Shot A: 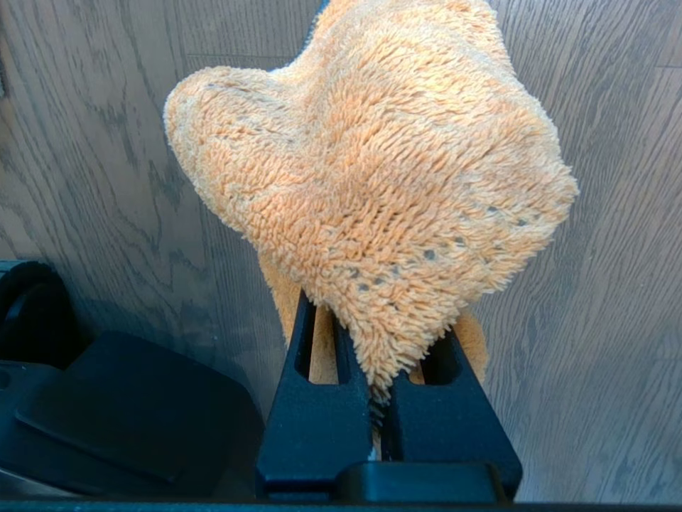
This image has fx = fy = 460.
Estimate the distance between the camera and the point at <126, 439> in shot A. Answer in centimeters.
35.1 centimetres

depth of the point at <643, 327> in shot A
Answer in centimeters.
37.3 centimetres

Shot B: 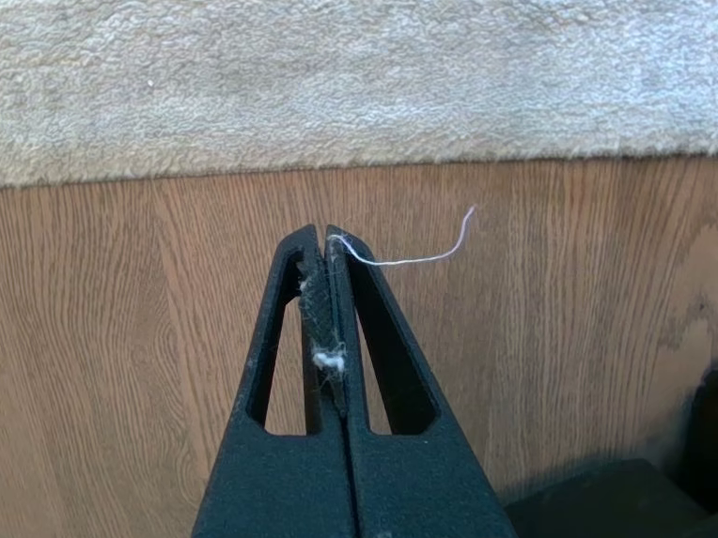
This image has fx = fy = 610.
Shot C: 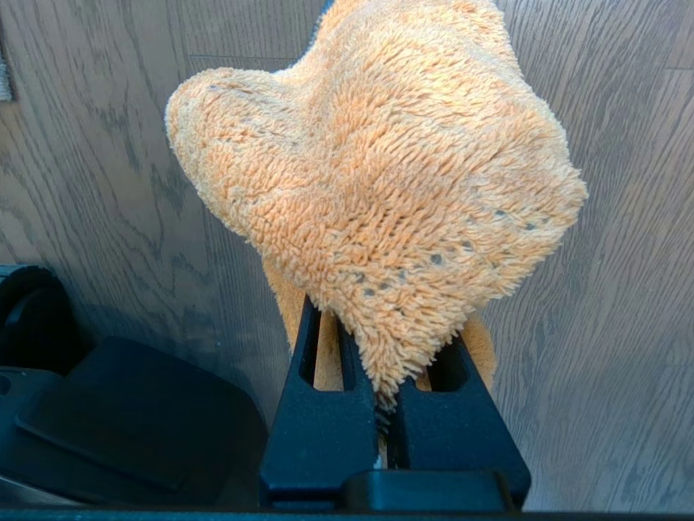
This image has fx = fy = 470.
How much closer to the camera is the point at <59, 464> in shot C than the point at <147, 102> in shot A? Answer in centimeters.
5.5 centimetres

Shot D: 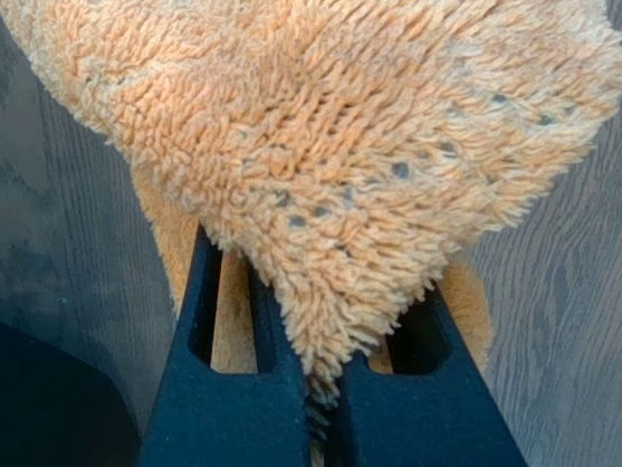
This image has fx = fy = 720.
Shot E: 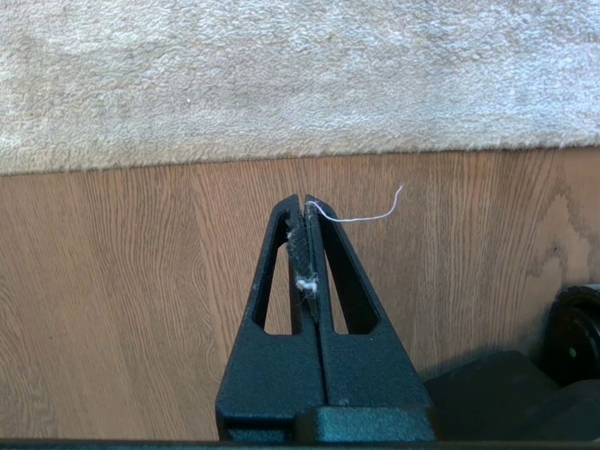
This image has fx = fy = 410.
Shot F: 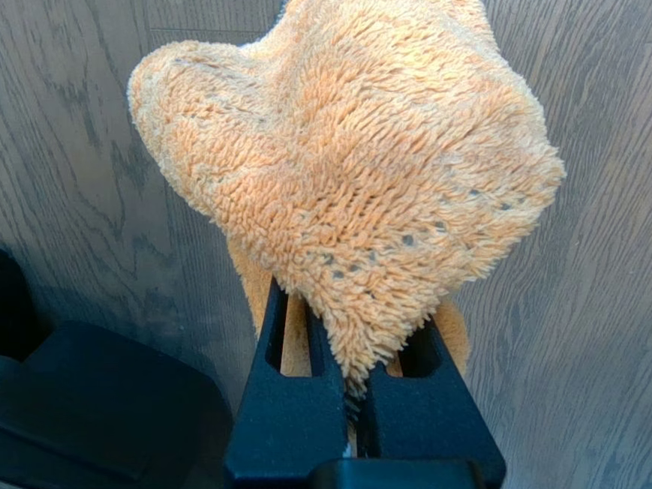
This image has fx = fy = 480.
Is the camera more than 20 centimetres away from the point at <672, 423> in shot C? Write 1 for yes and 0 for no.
1

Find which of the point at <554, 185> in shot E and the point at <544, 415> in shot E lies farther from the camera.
The point at <554, 185> in shot E

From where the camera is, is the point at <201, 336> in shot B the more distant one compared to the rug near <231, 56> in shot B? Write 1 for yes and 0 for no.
1

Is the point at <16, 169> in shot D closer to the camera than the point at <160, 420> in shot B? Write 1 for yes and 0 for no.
1

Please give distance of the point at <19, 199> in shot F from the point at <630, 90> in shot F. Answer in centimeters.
47.0 centimetres

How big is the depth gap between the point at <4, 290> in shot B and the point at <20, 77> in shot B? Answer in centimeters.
6.4 centimetres

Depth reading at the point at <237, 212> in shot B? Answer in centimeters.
43.7 centimetres

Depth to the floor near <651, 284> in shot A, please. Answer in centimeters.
35.4 centimetres

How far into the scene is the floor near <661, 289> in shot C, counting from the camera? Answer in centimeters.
35.5 centimetres

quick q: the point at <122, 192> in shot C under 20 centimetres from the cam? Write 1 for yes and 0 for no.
0

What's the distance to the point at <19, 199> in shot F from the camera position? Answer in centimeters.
40.8 centimetres

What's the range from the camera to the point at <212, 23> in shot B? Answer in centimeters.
38.1 centimetres

